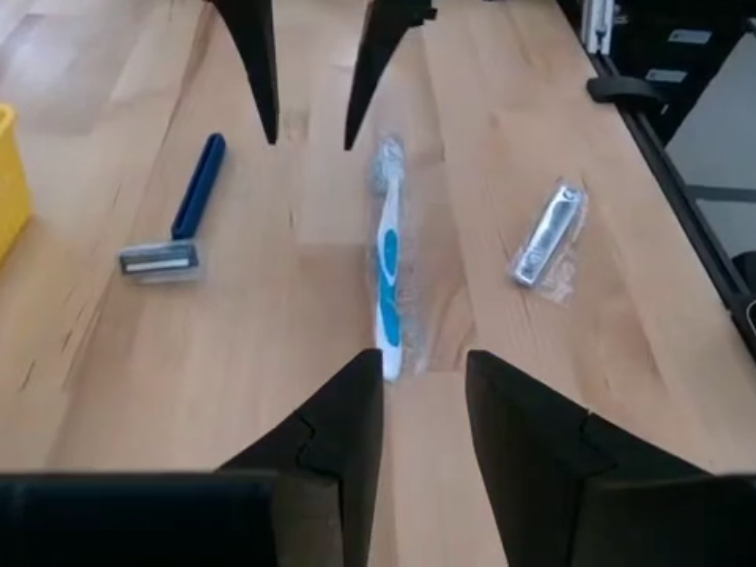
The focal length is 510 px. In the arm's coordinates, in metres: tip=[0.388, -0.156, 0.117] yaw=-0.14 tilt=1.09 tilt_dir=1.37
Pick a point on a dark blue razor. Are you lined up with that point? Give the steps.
Dark blue razor: pixel (185, 208)
Going straight down, the gripper lands at: (370, 540)
Gap right in the image ≈ -0.109 m
Gap up in the image ≈ 0.161 m
Image right, in the arm's axes = (cos(yaw), sin(yaw)) = (cos(-0.14), sin(-0.14)) = (0.990, -0.140)
Image up, in the arm's axes = (-sin(yaw), cos(yaw)) = (0.140, 0.990)
Move = gap right * image right + gap up * image up = -0.109 * (0.990, -0.140) + 0.161 * (0.140, 0.990) = (-0.085, 0.175) m
New position = tip + move = (0.388, -0.156) + (-0.085, 0.175) = (0.303, 0.019) m
Length of the move = sqrt((-0.085)^2 + 0.175^2) = 0.195 m
Lined up (within 0.02 m)? 0.195 >= 0.02, so no
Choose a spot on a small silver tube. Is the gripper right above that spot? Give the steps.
Small silver tube: pixel (550, 235)
Going straight down, the gripper lands at: (370, 540)
Gap right in the image ≈ 0.098 m
Gap up in the image ≈ 0.161 m
Image right, in the arm's axes = (cos(yaw), sin(yaw)) = (cos(-0.14), sin(-0.14)) = (0.990, -0.140)
Image up, in the arm's axes = (-sin(yaw), cos(yaw)) = (0.140, 0.990)
Move = gap right * image right + gap up * image up = 0.098 * (0.990, -0.140) + 0.161 * (0.140, 0.990) = (0.120, 0.146) m
New position = tip + move = (0.388, -0.156) + (0.120, 0.146) = (0.508, -0.010) m
Length of the move = sqrt(0.120^2 + 0.146^2) = 0.189 m
Lined up (within 0.02 m)? 0.189 >= 0.02, so no
